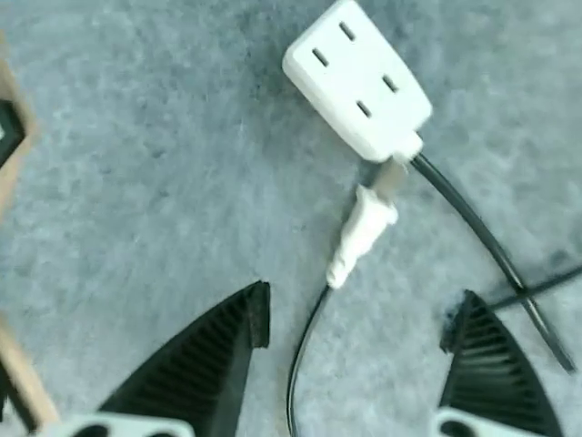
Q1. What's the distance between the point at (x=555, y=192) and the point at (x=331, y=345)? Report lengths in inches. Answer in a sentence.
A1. Between the point at (x=555, y=192) and the point at (x=331, y=345), the distance is 4.4 inches.

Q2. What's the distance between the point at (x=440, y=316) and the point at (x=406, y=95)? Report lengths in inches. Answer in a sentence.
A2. Between the point at (x=440, y=316) and the point at (x=406, y=95), the distance is 3.8 inches.

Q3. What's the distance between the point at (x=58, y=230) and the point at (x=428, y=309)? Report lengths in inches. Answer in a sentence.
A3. Between the point at (x=58, y=230) and the point at (x=428, y=309), the distance is 6.0 inches.

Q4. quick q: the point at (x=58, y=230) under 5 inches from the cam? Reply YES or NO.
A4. NO.

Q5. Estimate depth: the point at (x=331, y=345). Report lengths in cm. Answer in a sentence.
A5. The point at (x=331, y=345) lies at roughly 17.8 centimetres from the camera.

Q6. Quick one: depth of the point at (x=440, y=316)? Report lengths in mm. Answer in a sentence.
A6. From the viewpoint of this photo, the point at (x=440, y=316) is 178 millimetres away.

